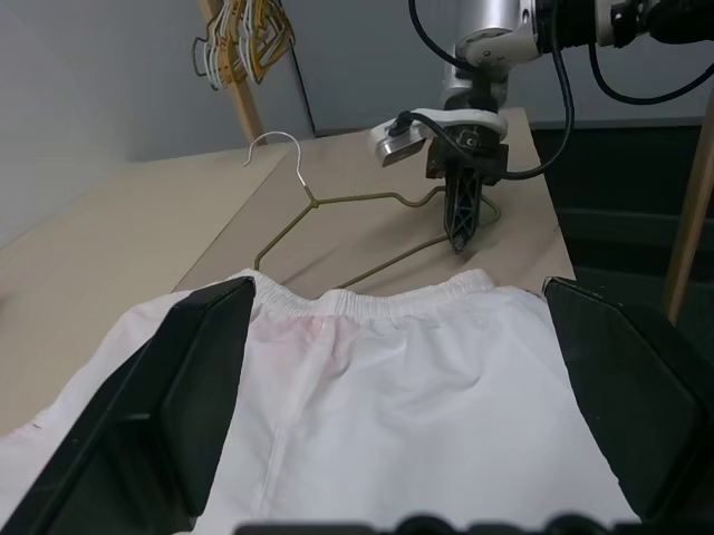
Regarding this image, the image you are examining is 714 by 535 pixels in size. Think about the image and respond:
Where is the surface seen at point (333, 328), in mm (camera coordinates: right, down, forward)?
(-16, 43, 331)

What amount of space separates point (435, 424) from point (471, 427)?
0.02 m

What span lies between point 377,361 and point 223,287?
22.4cm

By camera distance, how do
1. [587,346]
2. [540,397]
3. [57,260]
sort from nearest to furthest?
[587,346]
[540,397]
[57,260]

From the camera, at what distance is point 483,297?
1.057 ft

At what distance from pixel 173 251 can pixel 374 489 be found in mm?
403

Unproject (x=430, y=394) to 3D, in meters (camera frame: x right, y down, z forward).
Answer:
(0.048, 0.078, 0.275)

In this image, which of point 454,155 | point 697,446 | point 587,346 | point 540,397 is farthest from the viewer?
point 454,155

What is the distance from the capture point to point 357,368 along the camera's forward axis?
301mm

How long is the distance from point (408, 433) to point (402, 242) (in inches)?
8.65

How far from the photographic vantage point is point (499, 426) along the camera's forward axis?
9.81 inches

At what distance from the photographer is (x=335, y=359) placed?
12.21 inches

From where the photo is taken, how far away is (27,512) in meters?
0.05

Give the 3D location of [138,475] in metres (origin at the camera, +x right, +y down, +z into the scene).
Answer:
(-0.032, 0.030, 0.064)

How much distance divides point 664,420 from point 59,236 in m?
0.79

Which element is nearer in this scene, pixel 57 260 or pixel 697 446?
pixel 697 446

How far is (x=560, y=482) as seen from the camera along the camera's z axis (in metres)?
0.22

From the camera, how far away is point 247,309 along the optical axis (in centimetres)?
9.6

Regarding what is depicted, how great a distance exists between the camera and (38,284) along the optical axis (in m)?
0.55

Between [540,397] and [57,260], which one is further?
[57,260]

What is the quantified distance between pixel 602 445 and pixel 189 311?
3.12 inches

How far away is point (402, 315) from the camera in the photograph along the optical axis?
0.33 metres

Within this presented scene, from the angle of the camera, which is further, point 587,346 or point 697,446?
point 587,346
